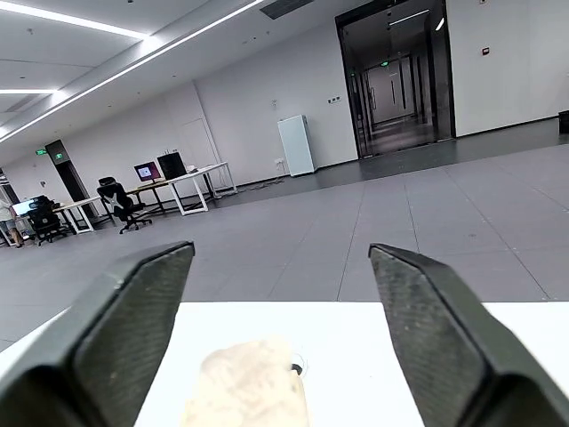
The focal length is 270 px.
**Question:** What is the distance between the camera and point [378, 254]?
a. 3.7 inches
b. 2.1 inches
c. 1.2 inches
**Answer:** a. 3.7 inches

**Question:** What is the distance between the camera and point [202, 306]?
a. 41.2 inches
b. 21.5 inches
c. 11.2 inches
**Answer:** b. 21.5 inches

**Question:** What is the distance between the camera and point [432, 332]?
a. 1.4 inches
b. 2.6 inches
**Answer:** b. 2.6 inches

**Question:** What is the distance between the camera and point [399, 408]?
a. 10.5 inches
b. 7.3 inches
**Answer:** a. 10.5 inches

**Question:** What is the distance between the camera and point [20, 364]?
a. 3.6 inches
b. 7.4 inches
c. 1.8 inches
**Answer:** c. 1.8 inches

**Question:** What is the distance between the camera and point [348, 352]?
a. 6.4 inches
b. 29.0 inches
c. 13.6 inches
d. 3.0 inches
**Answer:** c. 13.6 inches

